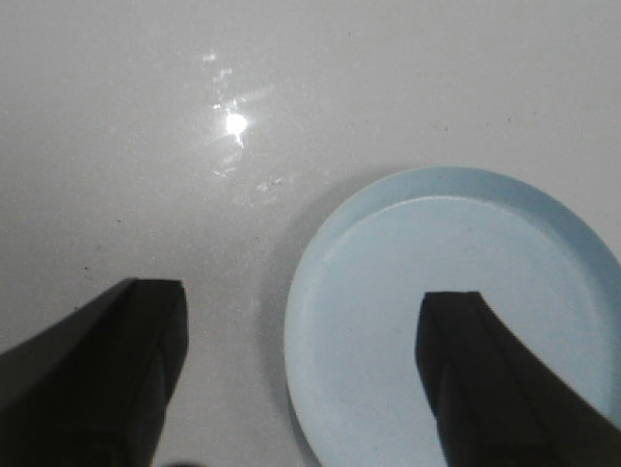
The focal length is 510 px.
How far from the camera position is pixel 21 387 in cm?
7.4

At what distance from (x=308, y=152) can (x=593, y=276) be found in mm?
173

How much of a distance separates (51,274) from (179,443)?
0.11 metres

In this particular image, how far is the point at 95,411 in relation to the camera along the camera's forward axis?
0.250 ft

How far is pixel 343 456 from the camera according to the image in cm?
25.1

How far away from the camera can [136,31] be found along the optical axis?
1.004 feet

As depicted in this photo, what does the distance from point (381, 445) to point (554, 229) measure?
0.15 meters

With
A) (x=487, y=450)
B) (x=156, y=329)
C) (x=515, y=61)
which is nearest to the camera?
(x=487, y=450)

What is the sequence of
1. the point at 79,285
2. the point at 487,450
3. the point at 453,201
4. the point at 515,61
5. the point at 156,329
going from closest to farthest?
the point at 487,450 → the point at 156,329 → the point at 79,285 → the point at 453,201 → the point at 515,61

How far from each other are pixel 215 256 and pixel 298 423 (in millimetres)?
94

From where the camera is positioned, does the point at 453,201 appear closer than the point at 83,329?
No

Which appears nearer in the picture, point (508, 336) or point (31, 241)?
point (508, 336)

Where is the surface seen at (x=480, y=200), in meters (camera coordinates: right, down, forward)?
(0.098, -0.019, 0.294)

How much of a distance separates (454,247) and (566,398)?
210mm

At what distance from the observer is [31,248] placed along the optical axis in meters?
0.27

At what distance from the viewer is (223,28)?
1.021 ft

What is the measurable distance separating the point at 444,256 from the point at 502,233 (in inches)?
1.45

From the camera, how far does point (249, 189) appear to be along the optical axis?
11.22 inches

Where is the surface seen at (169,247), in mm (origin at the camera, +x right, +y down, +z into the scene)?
(-75, 7, 273)

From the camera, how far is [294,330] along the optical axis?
0.26 meters

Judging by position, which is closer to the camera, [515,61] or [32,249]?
[32,249]

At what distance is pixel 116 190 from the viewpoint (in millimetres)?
279

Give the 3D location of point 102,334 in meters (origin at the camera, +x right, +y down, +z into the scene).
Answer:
(-0.037, 0.018, 0.091)
